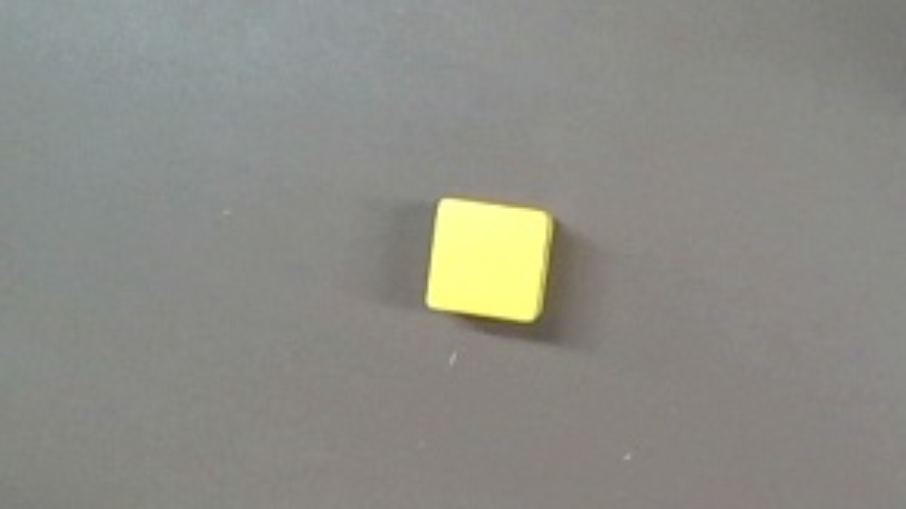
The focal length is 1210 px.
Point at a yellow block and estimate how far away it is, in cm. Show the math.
Pixel: (488, 246)
Opposite edges: (433, 252), (547, 268)
Span in the image = sqrt((547 - 433)^2 + (268 - 252)^2) = 115 px
Physical span: about 5.1 cm
Depth = focal length * physical span / span in the image = 1210 * 5.1 / 115 = 53.7 cm
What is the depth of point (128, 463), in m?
0.603
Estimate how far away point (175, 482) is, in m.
0.604
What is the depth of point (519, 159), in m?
0.577
